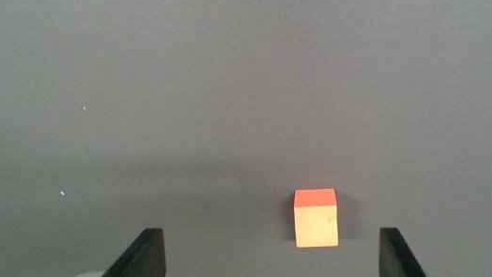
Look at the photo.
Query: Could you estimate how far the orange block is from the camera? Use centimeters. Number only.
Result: 52.6
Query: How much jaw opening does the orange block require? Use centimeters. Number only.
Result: 5.9
